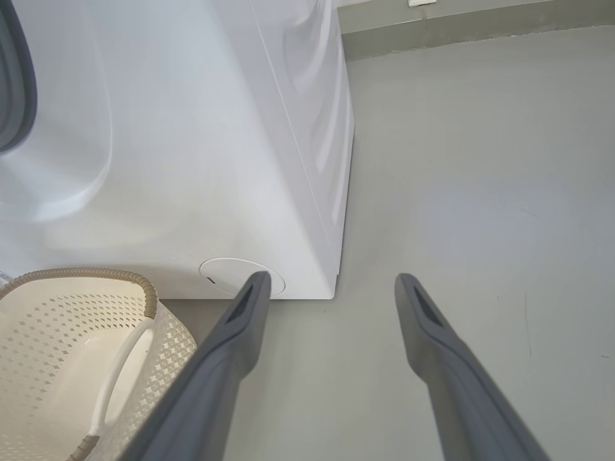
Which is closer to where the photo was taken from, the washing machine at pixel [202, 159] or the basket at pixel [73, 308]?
The washing machine

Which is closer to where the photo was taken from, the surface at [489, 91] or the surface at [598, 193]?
The surface at [598, 193]

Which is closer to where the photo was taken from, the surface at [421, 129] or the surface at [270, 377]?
The surface at [270, 377]

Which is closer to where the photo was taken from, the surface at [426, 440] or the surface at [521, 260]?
The surface at [426, 440]

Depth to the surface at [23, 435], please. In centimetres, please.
41.8 cm

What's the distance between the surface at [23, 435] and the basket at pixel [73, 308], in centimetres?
18.1 cm

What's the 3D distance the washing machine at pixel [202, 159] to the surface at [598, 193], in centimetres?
51.6 cm

